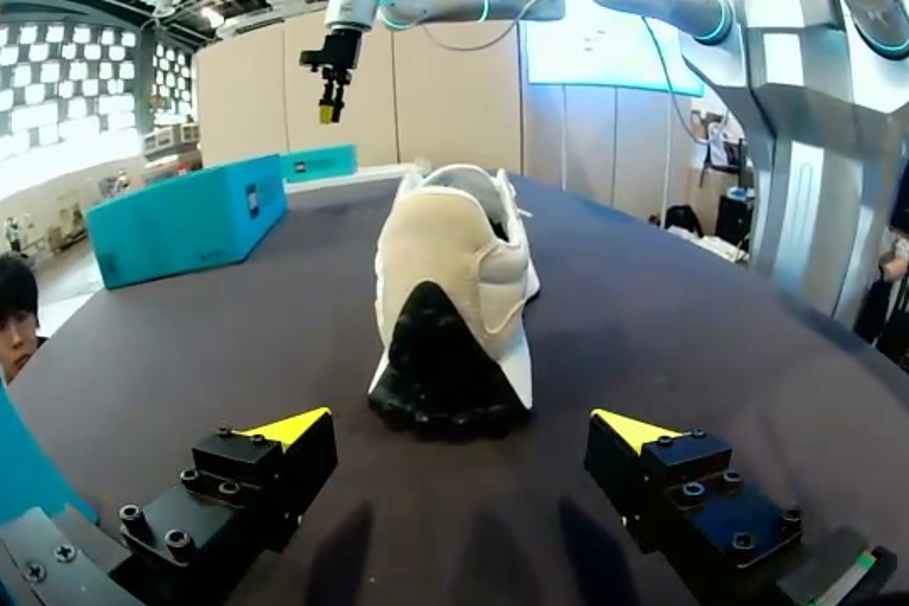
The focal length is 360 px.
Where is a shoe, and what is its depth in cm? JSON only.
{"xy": [457, 276], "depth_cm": 14.7}
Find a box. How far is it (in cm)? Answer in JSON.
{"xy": [199, 221], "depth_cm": 39.5}
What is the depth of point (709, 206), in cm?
243.4
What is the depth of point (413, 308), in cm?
14.7
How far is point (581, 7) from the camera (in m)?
1.52
